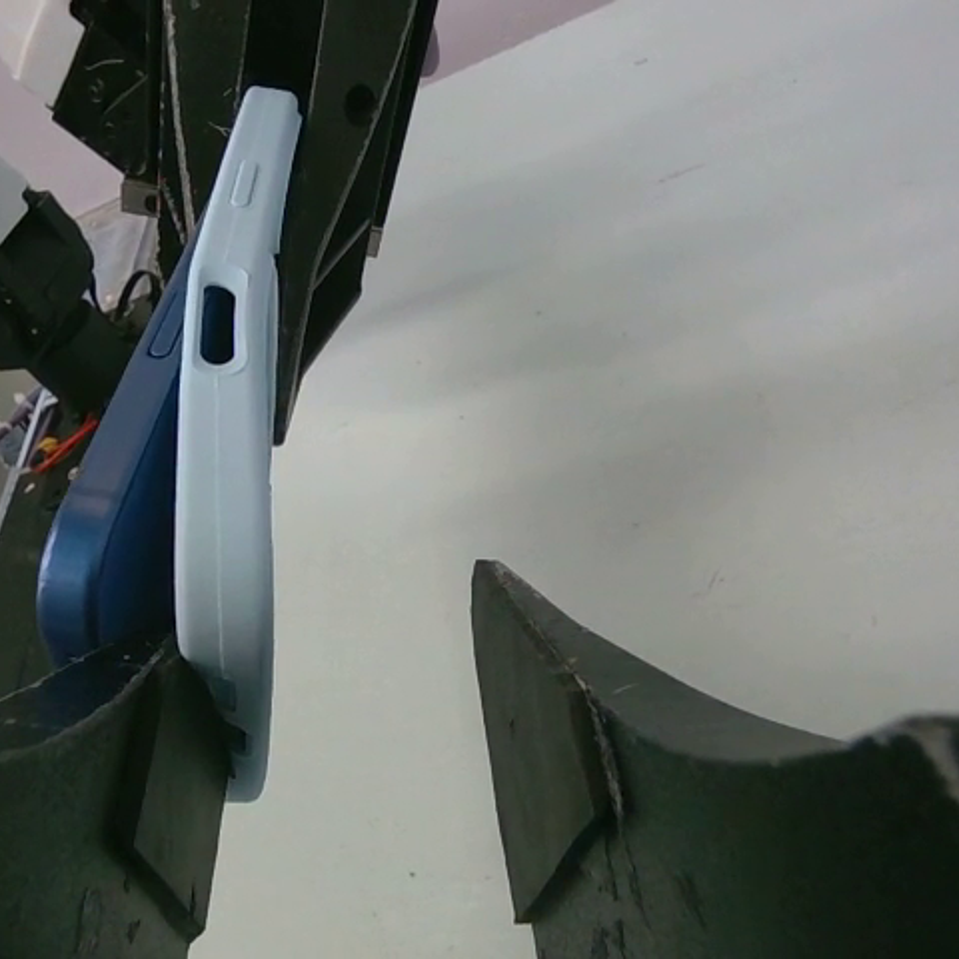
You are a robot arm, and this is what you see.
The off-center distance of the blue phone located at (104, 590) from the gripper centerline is 3.6 cm to the left.
